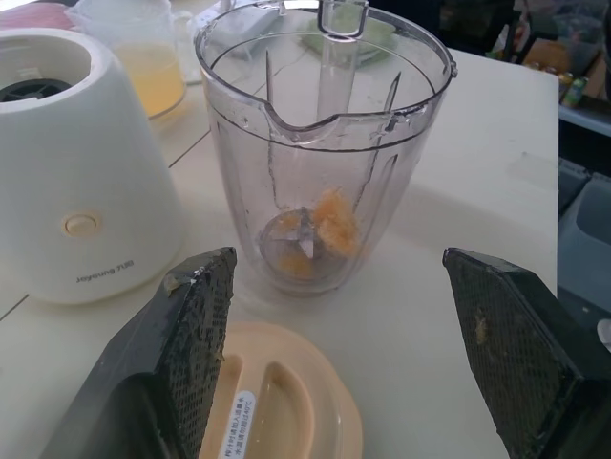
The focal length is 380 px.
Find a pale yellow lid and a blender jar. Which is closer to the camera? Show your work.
Pale yellow lid: at (283, 405), depth ≈ 22.6 cm
Blender jar: at (326, 91), depth ≈ 25.5 cm
Depths: 22.6 < 25.5
Answer: pale yellow lid
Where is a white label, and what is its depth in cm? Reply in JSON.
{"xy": [242, 410], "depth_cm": 20.2}
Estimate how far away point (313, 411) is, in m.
0.208
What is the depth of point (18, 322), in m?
0.264
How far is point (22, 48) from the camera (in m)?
0.233
